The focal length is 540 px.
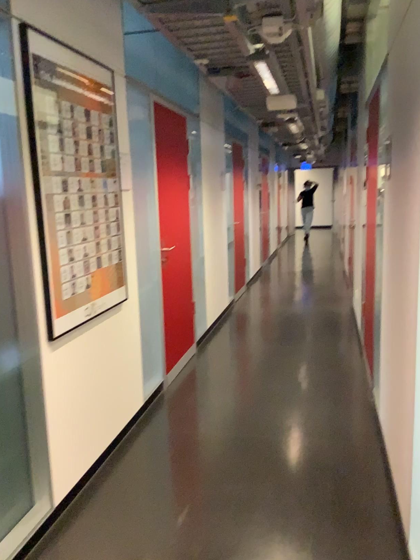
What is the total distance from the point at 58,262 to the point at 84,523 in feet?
3.87

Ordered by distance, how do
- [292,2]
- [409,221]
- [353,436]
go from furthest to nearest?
[353,436], [292,2], [409,221]

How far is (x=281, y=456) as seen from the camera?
298 centimetres

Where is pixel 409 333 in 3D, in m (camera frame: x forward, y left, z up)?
(2.11, -0.78, -0.21)

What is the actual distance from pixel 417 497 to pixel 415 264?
2.79ft

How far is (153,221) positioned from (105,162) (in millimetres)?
1003

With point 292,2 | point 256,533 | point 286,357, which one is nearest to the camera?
point 256,533

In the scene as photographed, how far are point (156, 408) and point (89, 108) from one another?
202 centimetres

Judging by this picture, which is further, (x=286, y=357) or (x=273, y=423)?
(x=286, y=357)

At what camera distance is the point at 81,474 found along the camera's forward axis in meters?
2.76

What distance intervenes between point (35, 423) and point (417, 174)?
6.05ft

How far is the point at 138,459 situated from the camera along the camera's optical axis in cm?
300

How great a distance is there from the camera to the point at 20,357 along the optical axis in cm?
228

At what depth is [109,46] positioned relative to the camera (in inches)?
116

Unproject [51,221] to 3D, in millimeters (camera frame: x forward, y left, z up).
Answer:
(2337, 686, 254)

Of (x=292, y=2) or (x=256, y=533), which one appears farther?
(x=292, y=2)

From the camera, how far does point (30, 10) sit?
2224mm

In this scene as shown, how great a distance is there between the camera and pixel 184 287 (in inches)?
186

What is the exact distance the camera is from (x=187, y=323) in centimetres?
486

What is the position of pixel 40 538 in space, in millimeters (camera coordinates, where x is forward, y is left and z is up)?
(2300, 723, -1107)

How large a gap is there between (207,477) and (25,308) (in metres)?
1.29

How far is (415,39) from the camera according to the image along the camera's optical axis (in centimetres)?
183

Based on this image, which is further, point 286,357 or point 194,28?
point 286,357
